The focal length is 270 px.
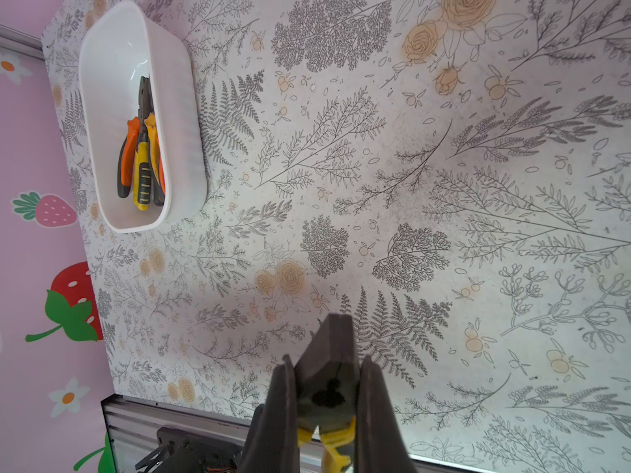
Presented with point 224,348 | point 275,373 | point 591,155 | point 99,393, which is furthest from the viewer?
point 99,393

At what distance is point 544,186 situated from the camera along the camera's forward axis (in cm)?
19.2

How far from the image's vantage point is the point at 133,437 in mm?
543

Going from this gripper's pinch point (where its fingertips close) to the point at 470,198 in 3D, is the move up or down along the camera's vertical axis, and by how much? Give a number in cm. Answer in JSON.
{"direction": "up", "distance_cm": 7.9}

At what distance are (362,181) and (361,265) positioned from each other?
0.256ft

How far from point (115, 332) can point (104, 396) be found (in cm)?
18.5

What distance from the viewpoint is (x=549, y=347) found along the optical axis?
203mm

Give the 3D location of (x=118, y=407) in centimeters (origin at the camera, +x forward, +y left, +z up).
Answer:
(56.8, 40.6, -32.8)

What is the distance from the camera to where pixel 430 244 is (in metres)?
0.236

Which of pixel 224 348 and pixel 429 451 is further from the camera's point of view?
pixel 224 348

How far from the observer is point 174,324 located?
17.28 inches

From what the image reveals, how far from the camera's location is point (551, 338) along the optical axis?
201 millimetres

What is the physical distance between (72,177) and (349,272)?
2.076ft

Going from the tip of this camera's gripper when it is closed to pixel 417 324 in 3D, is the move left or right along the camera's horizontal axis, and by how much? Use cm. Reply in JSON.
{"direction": "right", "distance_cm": 9.3}

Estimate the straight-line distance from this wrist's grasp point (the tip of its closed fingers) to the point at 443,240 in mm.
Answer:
179

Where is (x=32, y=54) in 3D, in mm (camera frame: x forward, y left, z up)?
(574, 597, 358)

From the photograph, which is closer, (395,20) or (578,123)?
(578,123)

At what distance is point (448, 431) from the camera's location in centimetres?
24.9

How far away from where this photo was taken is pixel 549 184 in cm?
19.1

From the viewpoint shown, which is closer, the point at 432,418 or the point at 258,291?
the point at 432,418

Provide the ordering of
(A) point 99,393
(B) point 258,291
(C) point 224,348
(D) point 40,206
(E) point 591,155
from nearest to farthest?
(E) point 591,155 → (B) point 258,291 → (C) point 224,348 → (D) point 40,206 → (A) point 99,393

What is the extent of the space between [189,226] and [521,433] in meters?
0.432

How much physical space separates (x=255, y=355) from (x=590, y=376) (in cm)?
33.3

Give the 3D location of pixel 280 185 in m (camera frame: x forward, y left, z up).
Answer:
(0.307, 0.040, 0.055)

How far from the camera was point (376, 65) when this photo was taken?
24.0cm

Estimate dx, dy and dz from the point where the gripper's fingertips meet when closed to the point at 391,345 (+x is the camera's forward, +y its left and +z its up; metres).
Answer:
(0.170, -0.072, -0.052)

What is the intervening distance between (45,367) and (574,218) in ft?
2.756
